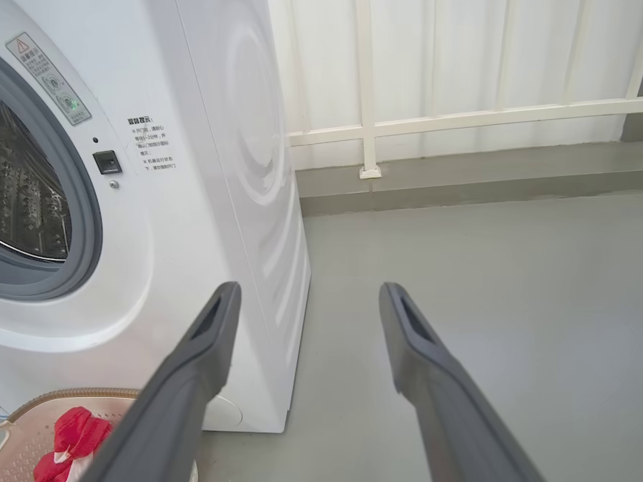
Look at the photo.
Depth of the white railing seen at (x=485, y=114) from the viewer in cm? 125.8 centimeters
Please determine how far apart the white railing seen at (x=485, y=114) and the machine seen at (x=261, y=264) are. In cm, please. 109.4 centimeters
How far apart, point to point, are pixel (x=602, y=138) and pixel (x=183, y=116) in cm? 162.8 centimeters
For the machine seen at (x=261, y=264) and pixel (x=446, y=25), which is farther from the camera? pixel (x=446, y=25)
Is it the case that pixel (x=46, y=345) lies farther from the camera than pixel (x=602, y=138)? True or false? false
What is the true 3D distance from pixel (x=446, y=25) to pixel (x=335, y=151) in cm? 54.2 centimeters
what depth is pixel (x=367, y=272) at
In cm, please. 98.5 centimeters
